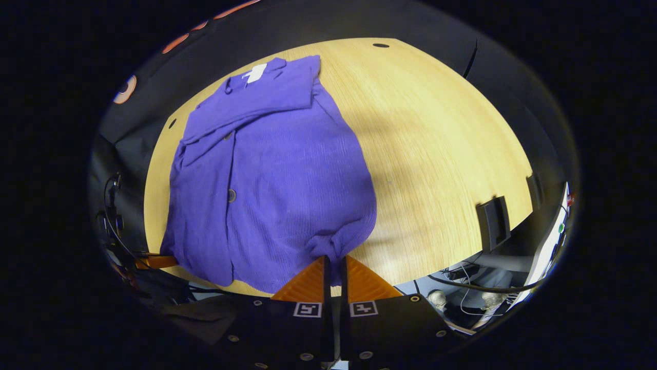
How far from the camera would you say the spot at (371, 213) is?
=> Approx. 188 millimeters
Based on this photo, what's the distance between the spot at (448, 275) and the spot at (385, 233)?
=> Approx. 1203 millimeters
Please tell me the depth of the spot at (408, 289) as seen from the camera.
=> Approx. 869 millimeters
